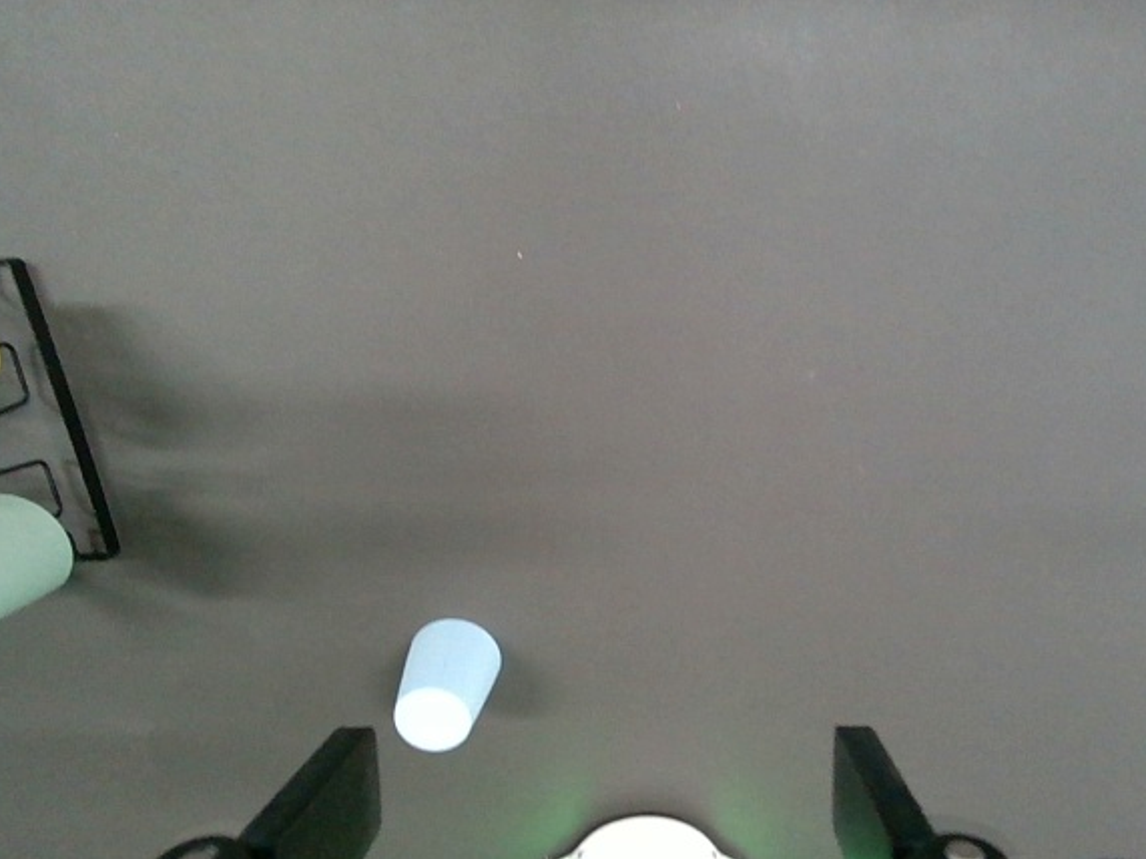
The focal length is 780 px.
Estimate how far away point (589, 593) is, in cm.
63.4
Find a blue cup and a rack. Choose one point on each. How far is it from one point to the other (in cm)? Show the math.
Blue cup: pixel (446, 685), depth: about 57.0 cm
Rack: pixel (57, 428), depth: about 57.1 cm
Difference across the image: about 34.7 cm
Depth difference = 57.1 - 57.0 = 0.1 cm
Total distance = sqrt(difference across the image^2 + depth difference^2) = sqrt(34.7^2 + 0.1^2) = 34.7 cm
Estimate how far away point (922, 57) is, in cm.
49.0
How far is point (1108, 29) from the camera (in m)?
0.486
